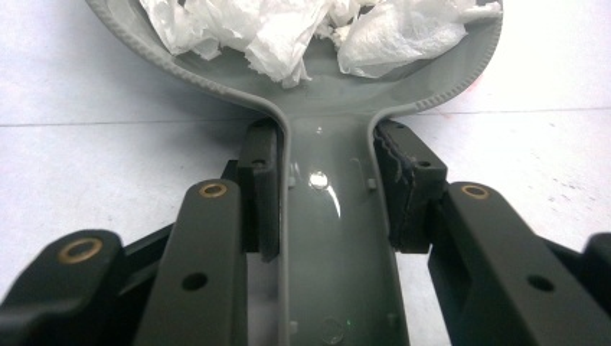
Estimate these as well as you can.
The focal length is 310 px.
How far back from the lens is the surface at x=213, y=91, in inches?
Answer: 3.7 inches.
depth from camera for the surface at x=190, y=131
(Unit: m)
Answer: 0.117 meters.
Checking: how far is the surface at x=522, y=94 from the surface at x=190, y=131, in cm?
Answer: 16.5 centimeters.
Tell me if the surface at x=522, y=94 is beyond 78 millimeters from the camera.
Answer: Yes.
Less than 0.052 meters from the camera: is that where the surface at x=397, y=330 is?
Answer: No.
